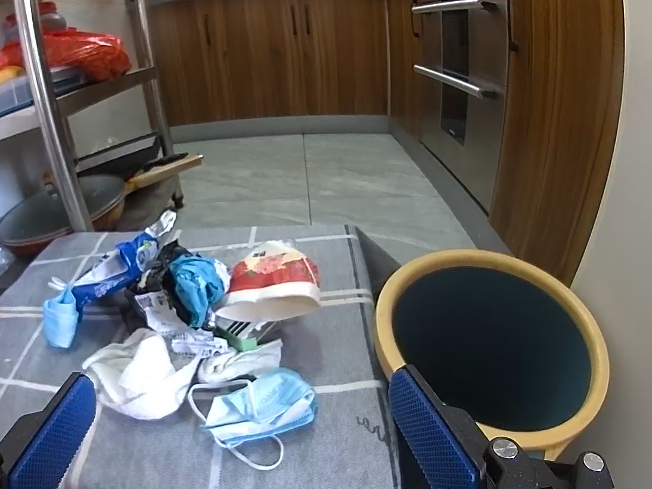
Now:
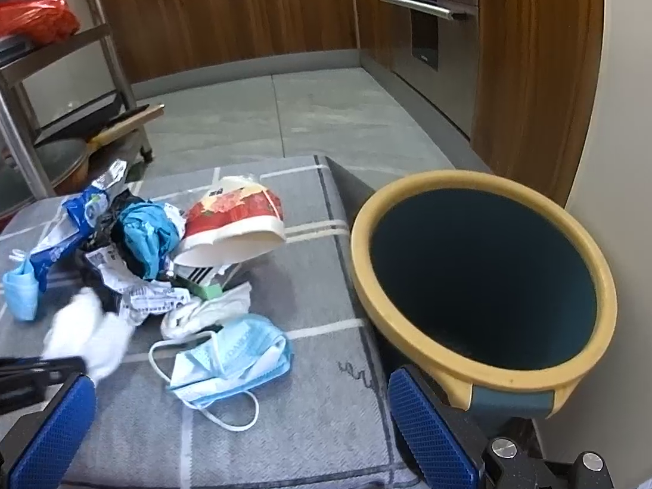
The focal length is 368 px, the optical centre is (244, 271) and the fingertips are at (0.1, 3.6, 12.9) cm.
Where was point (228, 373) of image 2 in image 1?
[260, 418]
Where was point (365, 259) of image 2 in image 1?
[387, 328]
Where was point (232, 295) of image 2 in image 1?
[265, 349]
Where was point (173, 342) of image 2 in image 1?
[209, 386]
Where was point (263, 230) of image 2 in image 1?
[302, 295]
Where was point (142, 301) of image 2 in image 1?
[182, 346]
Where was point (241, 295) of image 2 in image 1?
[273, 350]
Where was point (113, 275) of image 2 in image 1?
[158, 318]
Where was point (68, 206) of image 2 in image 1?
[121, 249]
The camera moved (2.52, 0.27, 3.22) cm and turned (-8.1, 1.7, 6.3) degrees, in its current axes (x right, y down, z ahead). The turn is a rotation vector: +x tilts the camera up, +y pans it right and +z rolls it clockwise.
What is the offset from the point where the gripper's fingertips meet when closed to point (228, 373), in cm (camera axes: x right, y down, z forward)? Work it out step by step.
Same point in image 1: (260, 418)
Lens distortion: too large to triangulate
Depth ≈ 23.2 cm
Right of the camera ≈ -1.0 cm
Down from the camera ≈ 6.7 cm
Offset = (right, down, depth) - fingertips = (-1.0, 6.7, 23.2) - (0.1, 3.6, 12.9) = (-1.1, 3.1, 10.3) cm
If I closed now, would that point be between the fingertips? no
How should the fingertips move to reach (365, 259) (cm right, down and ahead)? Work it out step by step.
Same point in image 1: (387, 328)
Lens distortion: too large to triangulate
Depth ≈ 27.7 cm
Right of the camera ≈ 9.5 cm
Down from the camera ≈ -0.9 cm
Offset = (right, down, depth) - fingertips = (9.5, -0.9, 27.7) - (0.1, 3.6, 12.9) = (9.4, -4.5, 14.8) cm
If I closed now, would that point be between the fingertips? no
